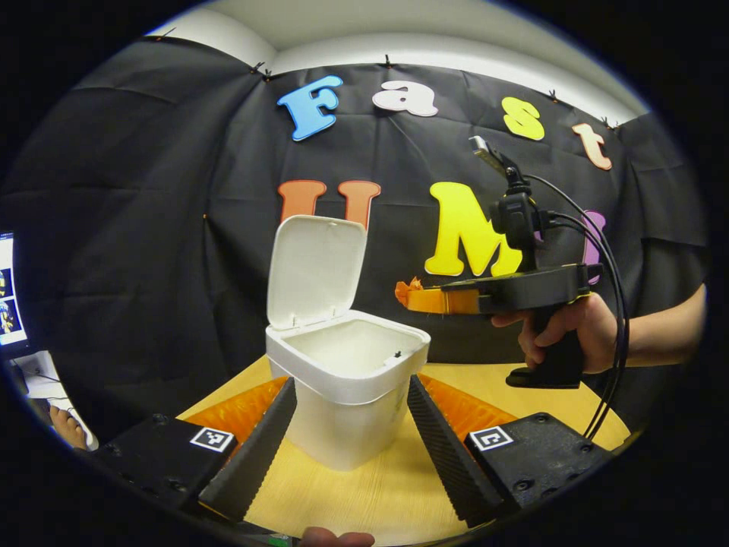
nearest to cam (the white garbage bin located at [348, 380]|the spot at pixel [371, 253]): the white garbage bin located at [348, 380]
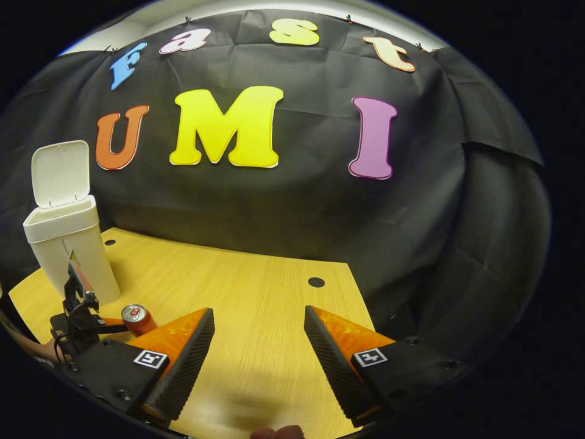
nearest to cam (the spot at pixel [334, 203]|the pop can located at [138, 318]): the pop can located at [138, 318]
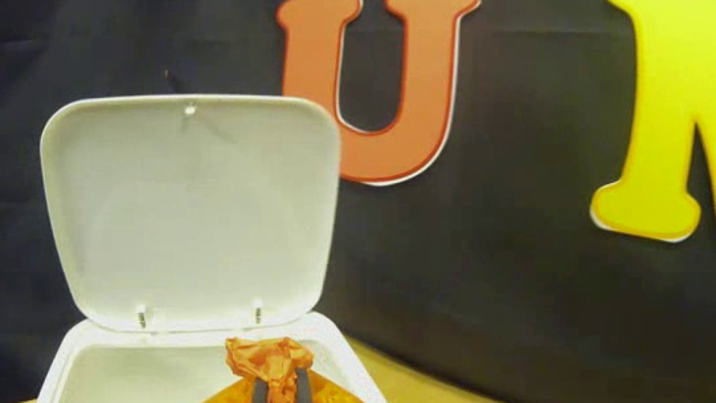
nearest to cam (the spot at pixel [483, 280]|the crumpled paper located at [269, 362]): the crumpled paper located at [269, 362]
